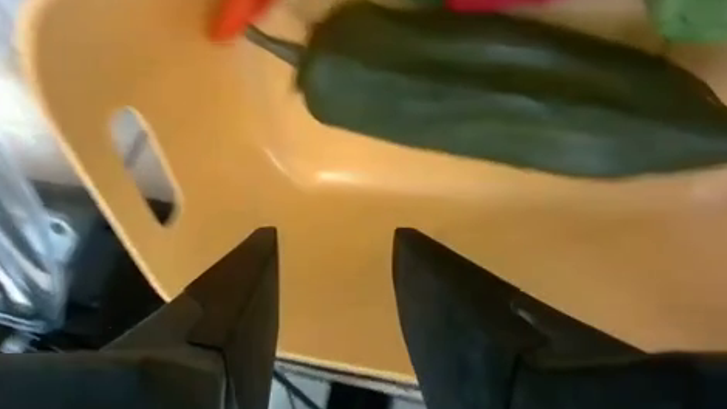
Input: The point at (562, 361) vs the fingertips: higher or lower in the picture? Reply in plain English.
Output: The point at (562, 361) is lower in the picture.
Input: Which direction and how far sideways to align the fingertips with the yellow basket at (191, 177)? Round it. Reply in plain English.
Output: Roughly 5 cm to the left for the yellow basket.
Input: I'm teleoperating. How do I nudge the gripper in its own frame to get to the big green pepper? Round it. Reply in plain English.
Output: Shift 5 cm to the right, 3 cm up and 4 cm forward.
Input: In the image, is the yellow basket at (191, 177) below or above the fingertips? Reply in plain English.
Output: In the image, the yellow basket at (191, 177) is above the fingertips.
